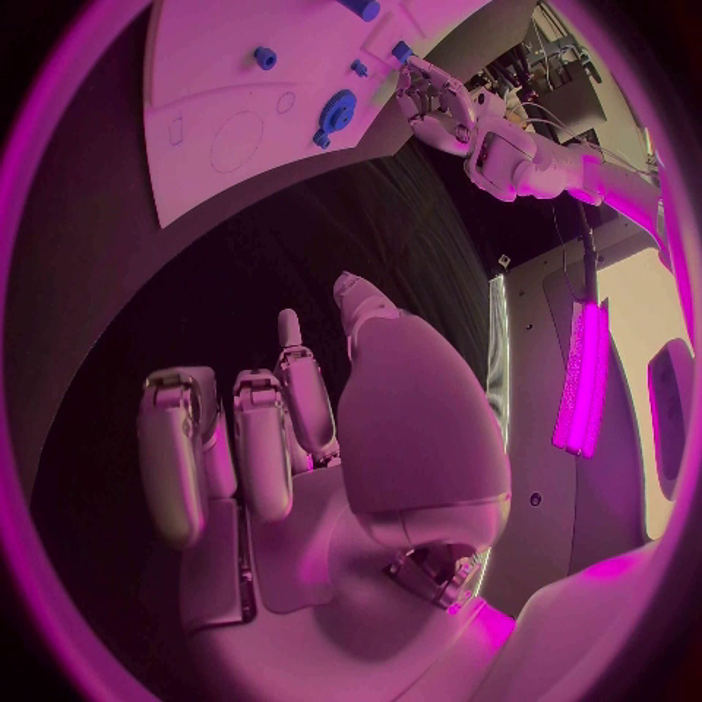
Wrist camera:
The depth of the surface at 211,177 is 15.2 cm.
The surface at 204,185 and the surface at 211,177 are 1.0 cm apart.
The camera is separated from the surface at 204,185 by 15.1 cm.
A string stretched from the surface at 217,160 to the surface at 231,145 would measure 1.9 cm.
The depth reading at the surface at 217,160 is 14.0 cm.
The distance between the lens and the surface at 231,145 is 14.0 cm.
